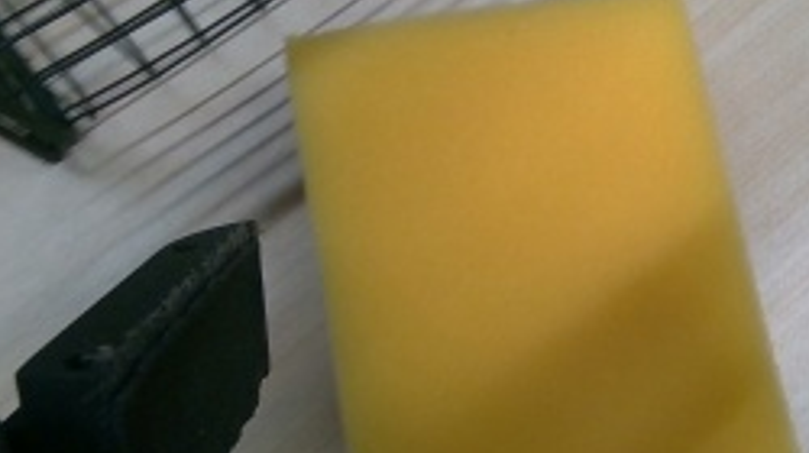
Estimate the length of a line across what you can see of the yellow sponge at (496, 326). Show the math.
Actual size: about 6.8 cm
Edges: (336, 352), (748, 286)
Size in the image = sqrt((748 - 336)^2 + (352 - 286)^2) = 417 px
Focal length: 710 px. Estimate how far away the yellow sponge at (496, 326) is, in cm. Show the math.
Depth = focal length * actual size / size in the image = 710 * 6.8 / 417 = 11.6 cm
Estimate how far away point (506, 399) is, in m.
0.110
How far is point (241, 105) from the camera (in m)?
0.143
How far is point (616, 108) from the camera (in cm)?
11.9
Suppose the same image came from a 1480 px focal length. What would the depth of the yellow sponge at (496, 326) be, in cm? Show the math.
Depth = focal length * actual size / size in the image = 1480 * 6.8 / 417 = 24.1 cm
